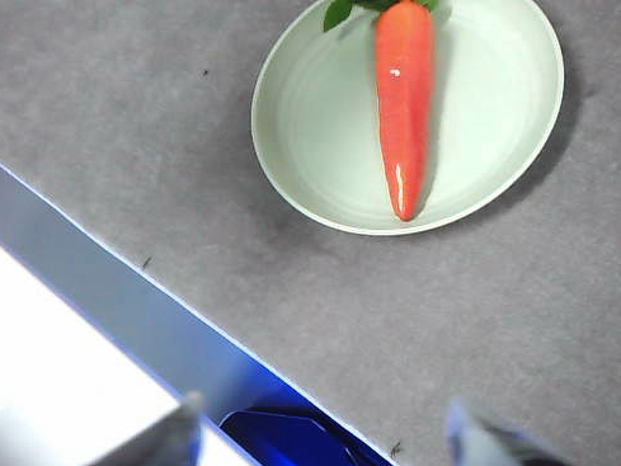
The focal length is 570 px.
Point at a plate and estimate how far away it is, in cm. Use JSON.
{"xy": [484, 114], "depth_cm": 36.8}
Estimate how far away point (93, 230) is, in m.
0.424
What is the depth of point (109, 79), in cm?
46.5
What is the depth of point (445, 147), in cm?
36.9
